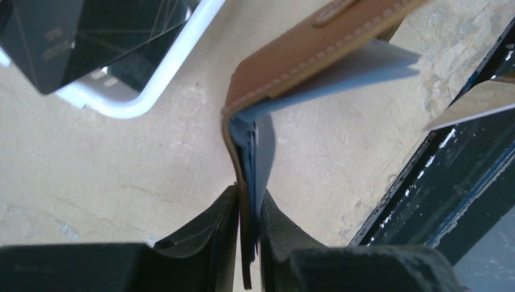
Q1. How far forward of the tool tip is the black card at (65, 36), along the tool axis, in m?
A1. roughly 0.04 meters

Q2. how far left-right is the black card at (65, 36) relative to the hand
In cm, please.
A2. 9 centimeters left

